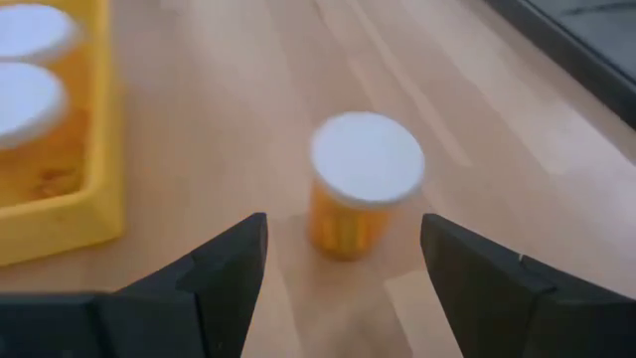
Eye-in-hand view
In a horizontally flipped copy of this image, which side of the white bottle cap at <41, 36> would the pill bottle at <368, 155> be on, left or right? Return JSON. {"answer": "left"}
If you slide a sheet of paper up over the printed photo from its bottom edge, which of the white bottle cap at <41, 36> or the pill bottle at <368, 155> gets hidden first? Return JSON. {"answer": "the pill bottle"}
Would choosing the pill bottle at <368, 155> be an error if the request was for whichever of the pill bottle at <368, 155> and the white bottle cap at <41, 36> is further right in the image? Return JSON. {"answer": "no"}
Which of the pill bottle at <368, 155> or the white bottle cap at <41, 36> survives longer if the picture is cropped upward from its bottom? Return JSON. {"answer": "the white bottle cap"}
